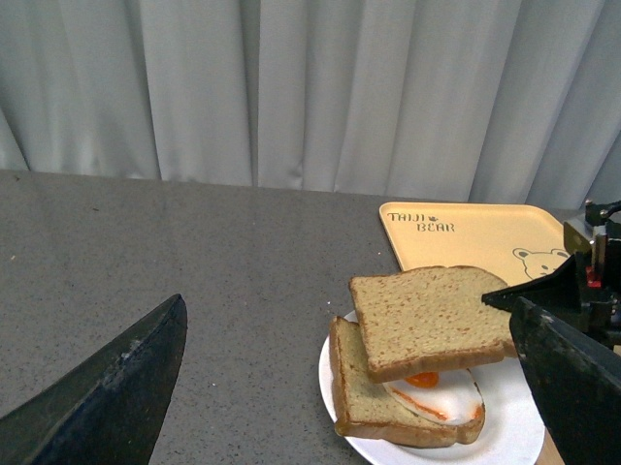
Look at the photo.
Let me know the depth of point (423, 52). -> 59.4 centimeters
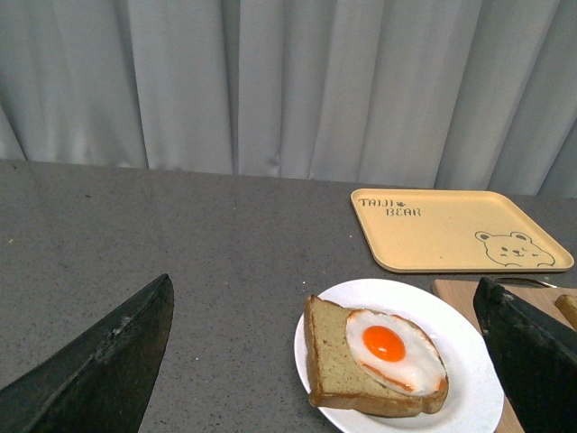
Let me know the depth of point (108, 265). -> 48.9 centimeters
